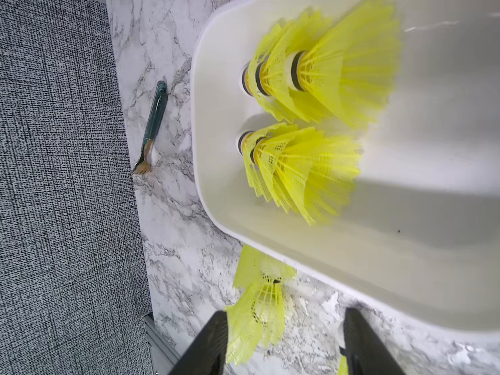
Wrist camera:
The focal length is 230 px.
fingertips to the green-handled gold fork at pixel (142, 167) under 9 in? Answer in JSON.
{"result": false}
